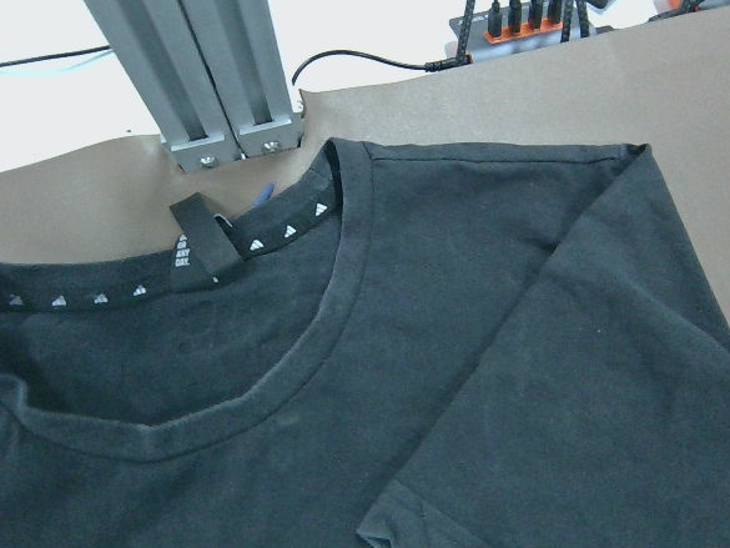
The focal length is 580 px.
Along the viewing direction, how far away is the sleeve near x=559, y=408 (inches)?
The sleeve near x=559, y=408 sits about 10.0in away.

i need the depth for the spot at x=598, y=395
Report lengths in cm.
Its depth is about 25.6cm.

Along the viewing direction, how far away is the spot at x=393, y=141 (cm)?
30.8cm or so.

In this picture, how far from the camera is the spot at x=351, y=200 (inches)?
It's about 11.1in away.

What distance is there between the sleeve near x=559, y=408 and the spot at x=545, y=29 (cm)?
Estimated: 29.2cm.

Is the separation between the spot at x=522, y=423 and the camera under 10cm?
no

